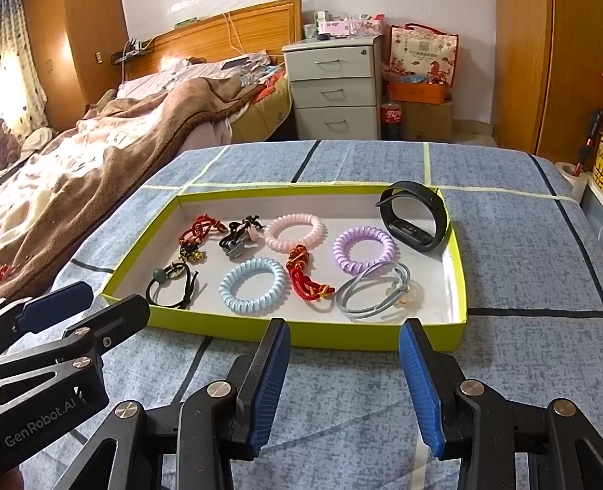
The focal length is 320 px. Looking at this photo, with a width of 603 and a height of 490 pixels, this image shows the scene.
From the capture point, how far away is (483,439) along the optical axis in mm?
51

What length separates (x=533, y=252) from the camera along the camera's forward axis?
225mm

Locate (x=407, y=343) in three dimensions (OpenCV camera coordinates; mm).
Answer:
(35, 33, 100)

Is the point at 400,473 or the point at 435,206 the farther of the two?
the point at 435,206

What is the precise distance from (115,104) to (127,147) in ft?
3.716

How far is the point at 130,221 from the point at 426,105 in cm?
147.9

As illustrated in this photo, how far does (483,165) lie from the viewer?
0.341m

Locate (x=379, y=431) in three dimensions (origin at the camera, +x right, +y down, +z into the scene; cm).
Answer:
(4.1, 10.5, 15.4)

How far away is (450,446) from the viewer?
0.185 feet

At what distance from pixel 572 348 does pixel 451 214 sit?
0.174 m

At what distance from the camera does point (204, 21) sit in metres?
1.565

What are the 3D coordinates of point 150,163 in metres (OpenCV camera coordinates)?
(-0.384, -0.201, 0.724)

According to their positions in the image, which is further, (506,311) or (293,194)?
(293,194)

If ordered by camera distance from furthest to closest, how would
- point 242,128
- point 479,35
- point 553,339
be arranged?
point 479,35
point 242,128
point 553,339

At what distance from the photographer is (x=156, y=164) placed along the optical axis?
728 mm

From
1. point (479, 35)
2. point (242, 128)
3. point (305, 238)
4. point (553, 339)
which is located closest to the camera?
point (553, 339)

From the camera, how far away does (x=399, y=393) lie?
16.8cm

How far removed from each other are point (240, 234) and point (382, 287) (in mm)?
134

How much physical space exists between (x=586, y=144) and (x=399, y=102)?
939 millimetres

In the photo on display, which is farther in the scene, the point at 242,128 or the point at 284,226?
the point at 242,128

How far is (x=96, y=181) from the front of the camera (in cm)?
70.0

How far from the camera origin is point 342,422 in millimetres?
162

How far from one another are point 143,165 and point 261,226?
1.911ft
